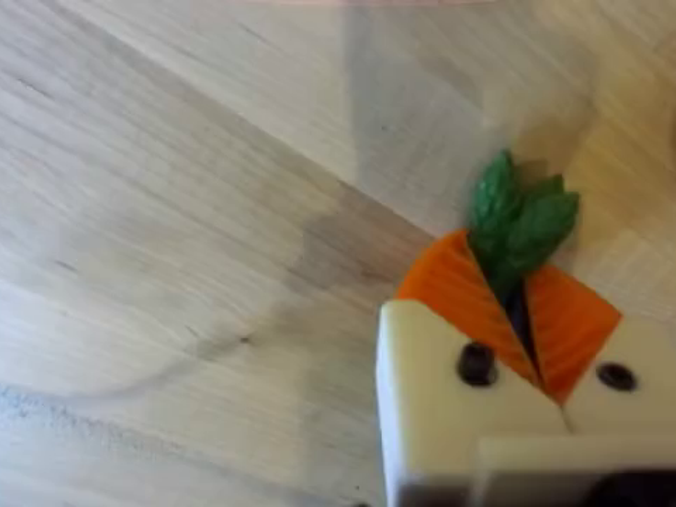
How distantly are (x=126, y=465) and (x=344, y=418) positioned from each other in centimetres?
9.2

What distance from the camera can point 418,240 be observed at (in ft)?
0.60

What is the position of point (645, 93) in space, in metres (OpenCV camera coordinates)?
(0.104, -0.054, 0.169)

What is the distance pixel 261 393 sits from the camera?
210 millimetres

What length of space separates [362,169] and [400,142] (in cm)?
1.5

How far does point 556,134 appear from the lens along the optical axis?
172 millimetres

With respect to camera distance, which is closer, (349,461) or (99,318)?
(99,318)

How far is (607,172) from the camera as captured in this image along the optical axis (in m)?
0.18

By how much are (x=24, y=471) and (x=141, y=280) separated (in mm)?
101

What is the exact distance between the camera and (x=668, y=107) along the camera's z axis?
172mm

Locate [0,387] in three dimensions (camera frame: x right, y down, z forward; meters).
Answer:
(-0.123, 0.049, 0.194)

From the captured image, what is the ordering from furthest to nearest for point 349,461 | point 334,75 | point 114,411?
point 349,461, point 114,411, point 334,75

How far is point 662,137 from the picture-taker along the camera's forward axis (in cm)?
17.6

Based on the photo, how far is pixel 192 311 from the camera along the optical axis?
0.19 metres

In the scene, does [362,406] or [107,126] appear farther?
[362,406]

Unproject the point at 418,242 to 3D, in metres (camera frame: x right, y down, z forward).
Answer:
(0.029, -0.004, 0.184)

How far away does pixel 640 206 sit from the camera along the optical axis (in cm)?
18.7

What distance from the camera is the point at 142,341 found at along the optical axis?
195 mm

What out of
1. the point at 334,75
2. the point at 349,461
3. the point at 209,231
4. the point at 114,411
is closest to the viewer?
the point at 334,75

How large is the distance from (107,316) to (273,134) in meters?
0.09

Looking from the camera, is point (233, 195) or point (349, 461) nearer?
point (233, 195)

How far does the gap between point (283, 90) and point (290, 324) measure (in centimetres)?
8.6

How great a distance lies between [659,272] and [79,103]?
21.7cm
